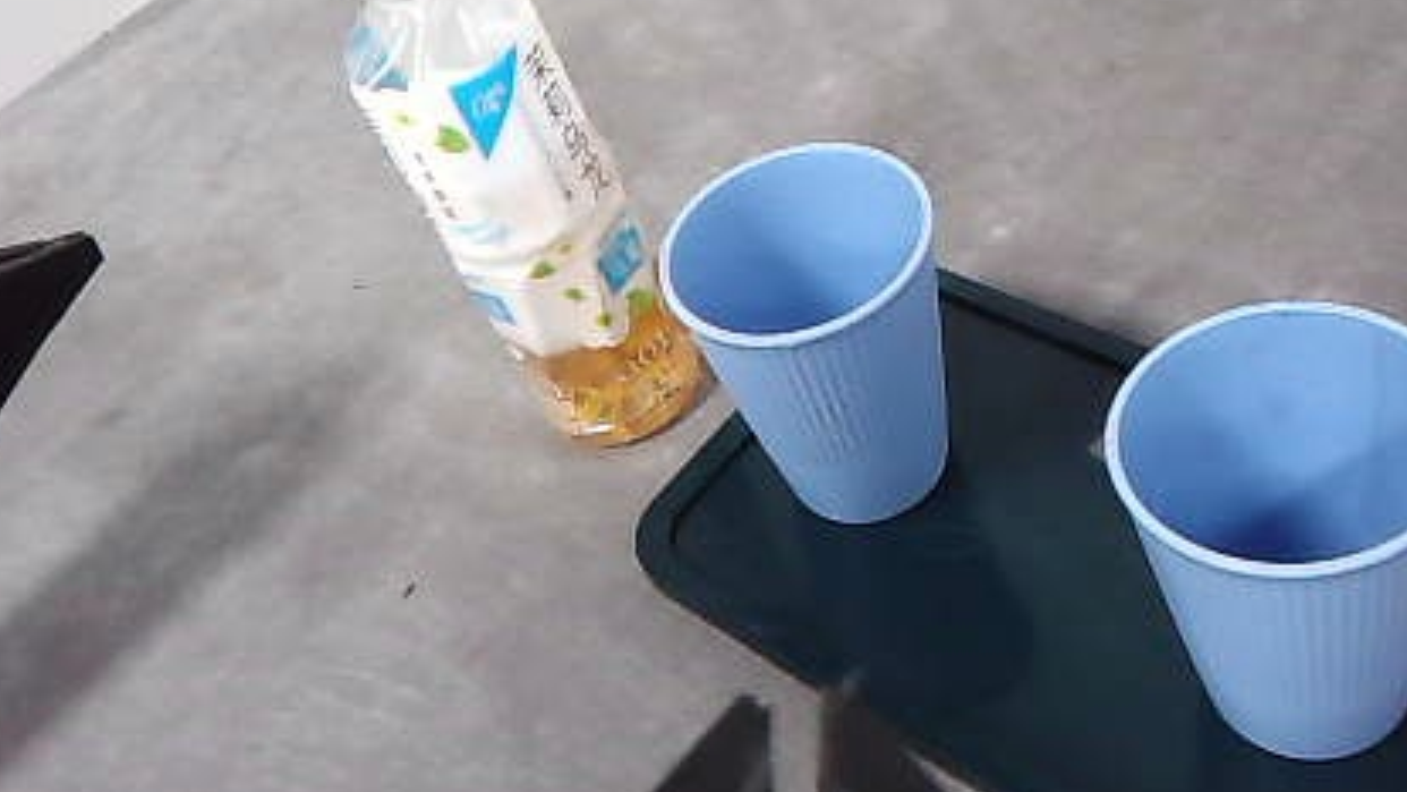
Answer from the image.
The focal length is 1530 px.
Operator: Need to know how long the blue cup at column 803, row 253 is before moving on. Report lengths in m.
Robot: My estimate is 0.118 metres.
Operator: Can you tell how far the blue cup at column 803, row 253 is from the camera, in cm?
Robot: The blue cup at column 803, row 253 sits about 48.6 centimetres away.
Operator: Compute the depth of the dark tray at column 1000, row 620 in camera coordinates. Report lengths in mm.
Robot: Roughly 464 millimetres from the viewpoint.
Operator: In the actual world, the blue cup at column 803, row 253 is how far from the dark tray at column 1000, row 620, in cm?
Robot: roughly 13.0 centimetres
